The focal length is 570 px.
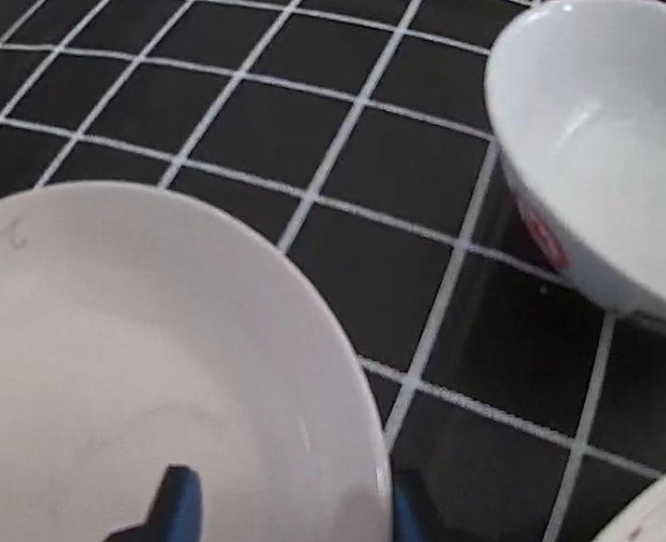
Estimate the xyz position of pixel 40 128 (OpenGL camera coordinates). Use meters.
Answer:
(-0.119, 0.062, -0.208)

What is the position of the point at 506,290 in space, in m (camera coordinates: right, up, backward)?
(0.050, -0.005, -0.160)

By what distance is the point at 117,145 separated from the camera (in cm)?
19.8

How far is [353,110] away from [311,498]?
0.13 meters

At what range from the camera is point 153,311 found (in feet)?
0.48

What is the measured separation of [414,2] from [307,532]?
21.2 centimetres

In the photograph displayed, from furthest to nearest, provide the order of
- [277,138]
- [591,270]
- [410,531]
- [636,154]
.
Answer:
[277,138]
[636,154]
[591,270]
[410,531]

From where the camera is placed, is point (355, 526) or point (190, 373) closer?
point (355, 526)

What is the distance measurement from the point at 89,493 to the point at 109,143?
0.13m

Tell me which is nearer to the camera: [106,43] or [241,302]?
[241,302]

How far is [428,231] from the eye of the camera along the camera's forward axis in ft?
0.56

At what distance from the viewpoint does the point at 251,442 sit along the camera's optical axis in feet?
0.43

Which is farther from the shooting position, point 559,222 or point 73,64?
point 73,64

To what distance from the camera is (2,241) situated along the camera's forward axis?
0.15 m

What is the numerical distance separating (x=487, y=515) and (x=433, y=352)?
46 mm

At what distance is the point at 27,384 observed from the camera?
0.14 m

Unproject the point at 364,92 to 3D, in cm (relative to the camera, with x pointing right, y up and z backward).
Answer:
(1.2, 6.5, -20.2)

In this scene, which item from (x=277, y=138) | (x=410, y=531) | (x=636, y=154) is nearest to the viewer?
(x=410, y=531)

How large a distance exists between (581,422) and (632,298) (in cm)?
4.6

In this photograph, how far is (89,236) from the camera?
0.485 ft

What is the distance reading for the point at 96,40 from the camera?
0.23m

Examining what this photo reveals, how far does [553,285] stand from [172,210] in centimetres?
10.9

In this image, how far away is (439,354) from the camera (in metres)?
0.15
